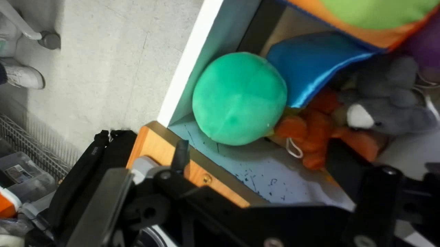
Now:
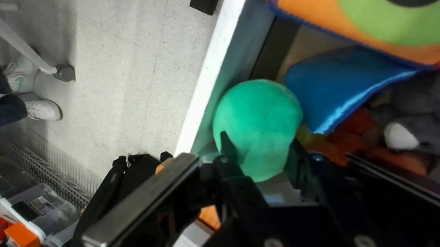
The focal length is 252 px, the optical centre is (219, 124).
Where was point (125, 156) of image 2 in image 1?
[108, 131]
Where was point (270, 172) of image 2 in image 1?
[243, 138]
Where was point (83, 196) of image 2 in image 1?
[61, 167]
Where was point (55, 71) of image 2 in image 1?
[39, 37]
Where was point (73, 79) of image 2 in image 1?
[58, 48]
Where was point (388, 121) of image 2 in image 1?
[352, 102]
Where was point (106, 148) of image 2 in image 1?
[88, 121]
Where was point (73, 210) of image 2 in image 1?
[51, 180]
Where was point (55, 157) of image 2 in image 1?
[35, 127]
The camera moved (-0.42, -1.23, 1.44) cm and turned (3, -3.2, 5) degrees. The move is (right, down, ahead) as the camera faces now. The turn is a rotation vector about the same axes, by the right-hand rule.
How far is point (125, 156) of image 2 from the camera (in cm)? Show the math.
Same point in image 1: (108, 131)
Lens distortion: small
Corrected for the turn = (108, 131) rotated by (-3, 3.2, -5) degrees = (126, 153)
Shift in y = 153 - 156 = -3 px, too small to triangulate
Depth ≈ 104.9 cm
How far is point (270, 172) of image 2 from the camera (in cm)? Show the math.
Same point in image 1: (243, 138)
Lens distortion: small
Corrected for the turn = (243, 138) rotated by (-3, 3.2, -5) degrees = (259, 149)
Shift in y = 149 - 172 = -23 px
Pixels from centre = 149 - 124 = 25 px
Depth = (focal length * move down - pixels from centre * move ahead) / shift = (252 * (-1.23) - 25 * 1.44) / (-23) = (-309.96 - 36) / (-23) = -345.96 / (-23) = 15.0 cm
